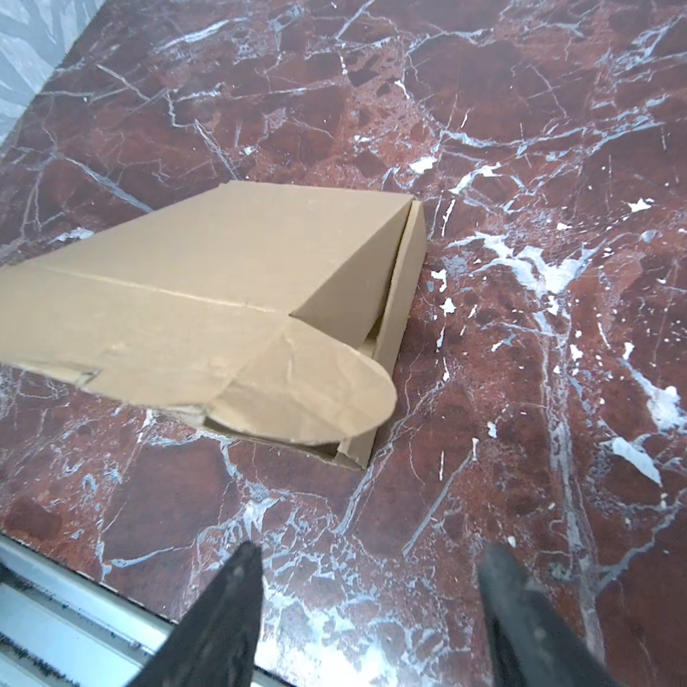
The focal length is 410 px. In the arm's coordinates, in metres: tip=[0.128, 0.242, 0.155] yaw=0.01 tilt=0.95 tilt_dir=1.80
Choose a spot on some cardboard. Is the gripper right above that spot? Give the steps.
Cardboard: pixel (226, 313)
Where the gripper would land: (440, 546)
Error right in the image ≈ -0.049 m
Error up in the image ≈ 0.069 m
Image right, in the arm's axes = (cos(yaw), sin(yaw)) = (cos(0.01), sin(0.01)) = (1.000, 0.010)
Image up, in the arm's axes = (-sin(yaw), cos(yaw)) = (-0.010, 1.000)
Move = error right × image right + error up × image up = -0.049 × (1.000, 0.010) + 0.069 × (-0.010, 1.000) = (-0.050, 0.069) m
Target = tip + move = (0.128, 0.242) + (-0.050, 0.069) = (0.078, 0.311) m
Length of the move = √((-0.050)² + 0.069²) = 0.085 m
Lined up (within 0.02 m)? 0.085 ≥ 0.02, so no
